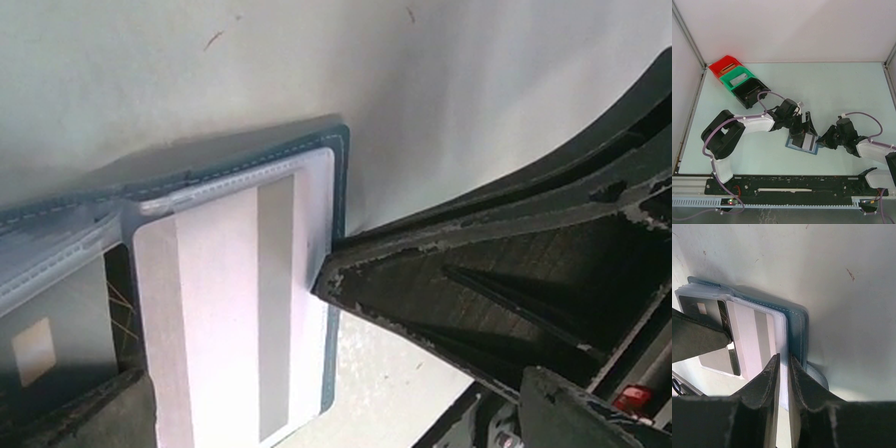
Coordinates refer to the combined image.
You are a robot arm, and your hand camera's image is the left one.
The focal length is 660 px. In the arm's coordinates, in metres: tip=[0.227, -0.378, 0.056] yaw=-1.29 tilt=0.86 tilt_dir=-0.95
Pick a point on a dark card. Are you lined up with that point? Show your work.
Dark card: at (5, 368)
Where the gripper would land if lowered vertically: (228, 315)
Offset right in the picture: about -0.057 m
Offset up in the picture: about 0.028 m, after correcting for the viewing angle (in raw pixels, the point is below the landing spot)
Picture right, in the arm's axes = (cos(yaw), sin(yaw)) = (cos(-1.29), sin(-1.29)) = (0.277, -0.961)
Picture up, in the arm's axes = (-sin(yaw), cos(yaw)) = (0.961, 0.277)
Move = offset right * picture right + offset up * picture up = -0.057 * (0.277, -0.961) + 0.028 * (0.961, 0.277) = (0.011, 0.063) m
New position = tip + move = (0.227, -0.378) + (0.011, 0.063) = (0.238, -0.315) m
Length of the move = sqrt(0.011^2 + 0.063^2) = 0.064 m
Lined up (within 0.02 m)? 0.064 >= 0.02, so no
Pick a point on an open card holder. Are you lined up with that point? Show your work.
Open card holder: at (339, 193)
Where the gripper would land if lowered vertically: (228, 315)
Offset right in the picture: about 0.051 m
Offset up in the picture: about 0.013 m
Picture right, in the arm's axes = (cos(yaw), sin(yaw)) = (cos(-1.29), sin(-1.29)) = (0.277, -0.961)
Picture up, in the arm's axes = (-sin(yaw), cos(yaw)) = (0.961, 0.277)
Move = offset right * picture right + offset up * picture up = 0.051 * (0.277, -0.961) + 0.013 * (0.961, 0.277) = (0.027, -0.045) m
New position = tip + move = (0.227, -0.378) + (0.027, -0.045) = (0.254, -0.423) m
Length of the move = sqrt(0.027^2 + (-0.045)^2) = 0.052 m
Lined up (within 0.02 m)? 0.052 >= 0.02, so no
